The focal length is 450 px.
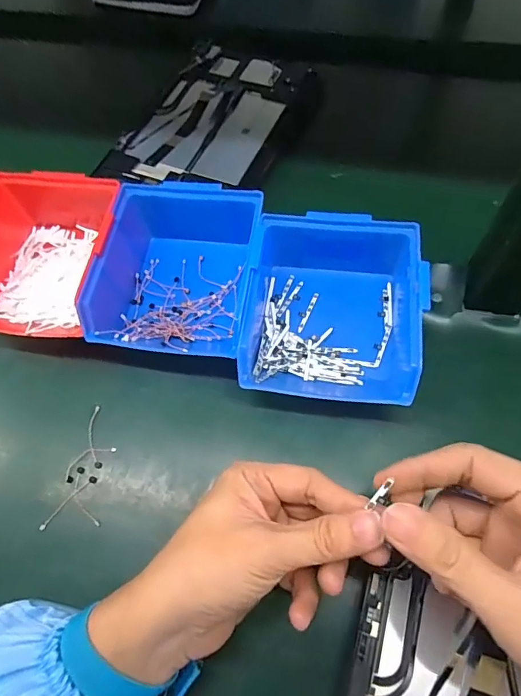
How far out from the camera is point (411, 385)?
0.988ft

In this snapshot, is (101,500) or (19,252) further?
(19,252)

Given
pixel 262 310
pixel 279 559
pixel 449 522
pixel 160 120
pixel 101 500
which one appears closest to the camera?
pixel 279 559

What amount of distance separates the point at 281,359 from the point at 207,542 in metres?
0.165

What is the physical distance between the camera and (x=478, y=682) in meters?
0.245

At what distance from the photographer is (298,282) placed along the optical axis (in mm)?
394

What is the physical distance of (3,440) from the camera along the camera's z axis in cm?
35.8

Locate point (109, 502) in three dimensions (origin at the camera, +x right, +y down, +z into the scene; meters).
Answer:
(-0.111, 0.114, 0.332)

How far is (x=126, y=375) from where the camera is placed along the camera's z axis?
1.212ft

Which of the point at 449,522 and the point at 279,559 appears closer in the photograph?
the point at 279,559

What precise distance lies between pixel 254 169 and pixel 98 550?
0.361m

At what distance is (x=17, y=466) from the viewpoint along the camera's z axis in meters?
0.349

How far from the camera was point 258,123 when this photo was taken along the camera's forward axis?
0.467 meters

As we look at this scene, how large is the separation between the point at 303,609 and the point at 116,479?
17.1 centimetres

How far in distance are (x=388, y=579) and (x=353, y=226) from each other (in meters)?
0.243

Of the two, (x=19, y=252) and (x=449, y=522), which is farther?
(x=19, y=252)

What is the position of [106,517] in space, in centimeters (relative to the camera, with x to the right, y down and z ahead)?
(-11.2, 12.2, 32.7)

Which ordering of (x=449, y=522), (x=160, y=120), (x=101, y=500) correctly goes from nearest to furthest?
(x=449, y=522)
(x=101, y=500)
(x=160, y=120)

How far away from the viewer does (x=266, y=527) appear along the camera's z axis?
228mm

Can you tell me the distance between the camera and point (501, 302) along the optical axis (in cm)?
33.7

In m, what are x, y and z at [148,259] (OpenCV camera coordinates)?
(-0.102, -0.081, 0.413)

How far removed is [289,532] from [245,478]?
4.2 centimetres

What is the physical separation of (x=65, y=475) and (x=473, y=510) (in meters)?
0.279
